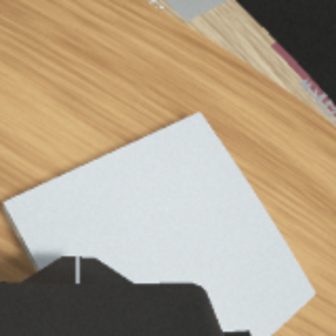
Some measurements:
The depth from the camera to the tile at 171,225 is 19.2 centimetres.
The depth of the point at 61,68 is 21.5 centimetres.
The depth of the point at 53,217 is 17.3 centimetres.
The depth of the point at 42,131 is 19.6 centimetres.
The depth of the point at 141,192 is 19.3 centimetres.
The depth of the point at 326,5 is 51.0 centimetres.
